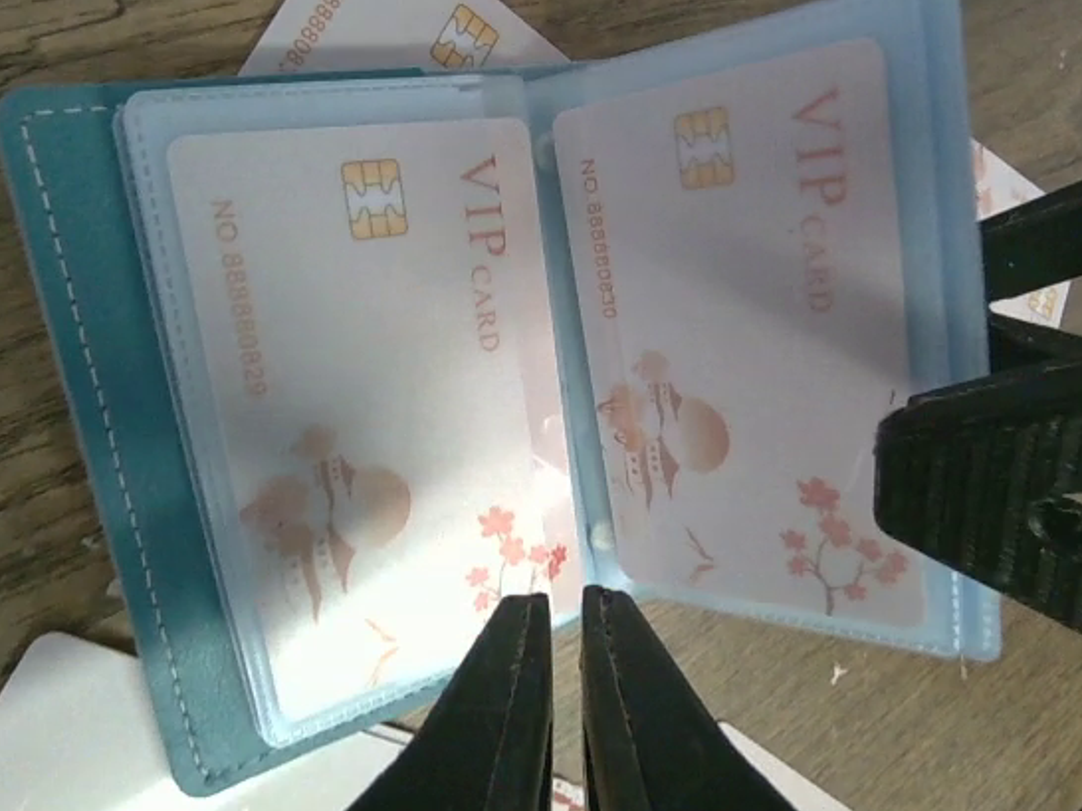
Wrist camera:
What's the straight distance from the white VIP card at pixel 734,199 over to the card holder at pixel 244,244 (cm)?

7

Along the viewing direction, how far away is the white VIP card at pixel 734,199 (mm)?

116

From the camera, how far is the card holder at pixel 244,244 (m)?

0.11

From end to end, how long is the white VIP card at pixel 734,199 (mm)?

83

